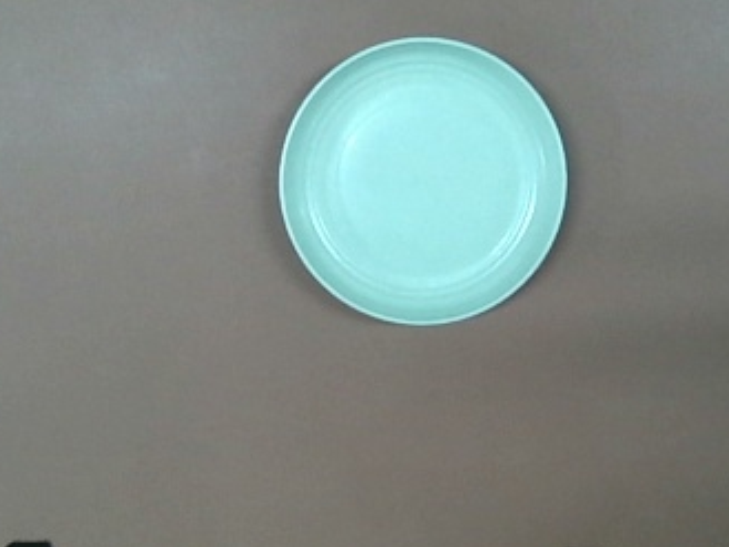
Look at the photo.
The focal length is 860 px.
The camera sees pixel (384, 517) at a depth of 66.5 cm.
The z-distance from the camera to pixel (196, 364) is 65.1 cm.
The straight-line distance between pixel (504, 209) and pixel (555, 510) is 23.6 cm.
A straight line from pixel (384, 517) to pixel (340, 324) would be 15.6 cm long.
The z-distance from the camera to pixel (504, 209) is 61.8 cm.
